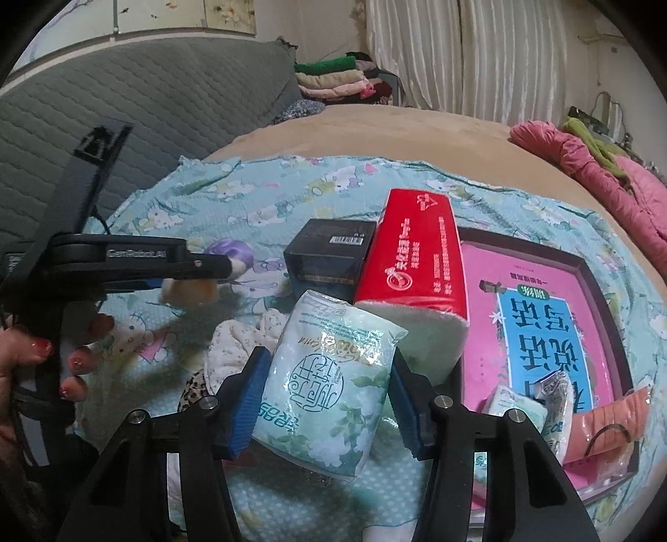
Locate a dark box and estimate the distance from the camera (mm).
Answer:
[329,259], 216 mm

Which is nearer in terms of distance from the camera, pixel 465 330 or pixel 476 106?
pixel 465 330

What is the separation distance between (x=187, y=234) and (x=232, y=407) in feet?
1.247

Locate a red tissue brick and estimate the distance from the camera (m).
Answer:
(417, 267), 0.162 m

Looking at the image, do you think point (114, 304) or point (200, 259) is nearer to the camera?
point (200, 259)

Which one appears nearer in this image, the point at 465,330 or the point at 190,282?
the point at 465,330

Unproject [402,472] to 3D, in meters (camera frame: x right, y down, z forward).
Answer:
(0.052, 0.132, 0.140)

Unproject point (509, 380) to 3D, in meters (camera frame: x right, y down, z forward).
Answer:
(0.154, 0.081, 0.169)

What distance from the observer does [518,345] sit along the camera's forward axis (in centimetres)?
19.0

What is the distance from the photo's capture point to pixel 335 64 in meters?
1.314

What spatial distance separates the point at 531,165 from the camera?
0.578 metres

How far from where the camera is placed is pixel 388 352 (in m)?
0.108

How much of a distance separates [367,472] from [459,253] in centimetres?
17.2

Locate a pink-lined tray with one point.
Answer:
(603, 312)

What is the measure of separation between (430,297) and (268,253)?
0.238m

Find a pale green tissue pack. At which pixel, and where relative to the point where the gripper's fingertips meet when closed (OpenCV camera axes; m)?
[323, 375], offset (-0.003, 0.001, -0.027)

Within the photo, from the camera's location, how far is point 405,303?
0.461 ft

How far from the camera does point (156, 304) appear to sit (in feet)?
0.862

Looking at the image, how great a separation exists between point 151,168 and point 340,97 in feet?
4.737

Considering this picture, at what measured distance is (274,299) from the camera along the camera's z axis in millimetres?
273

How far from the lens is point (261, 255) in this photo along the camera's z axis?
0.327 m
